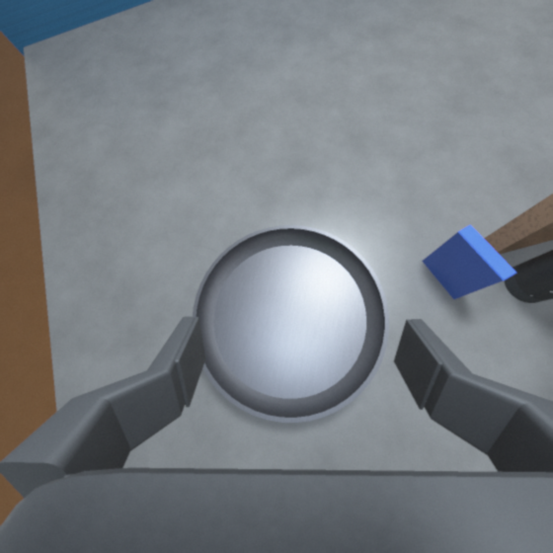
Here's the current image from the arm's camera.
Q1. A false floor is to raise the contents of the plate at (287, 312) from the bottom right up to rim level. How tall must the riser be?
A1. Roughly 19 millimeters

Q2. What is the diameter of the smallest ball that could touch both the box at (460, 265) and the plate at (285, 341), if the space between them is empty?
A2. Roughly 65 millimeters

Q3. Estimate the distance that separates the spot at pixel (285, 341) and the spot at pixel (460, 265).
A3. Roughly 186 millimeters

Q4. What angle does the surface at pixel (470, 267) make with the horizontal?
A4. Roughly 90°

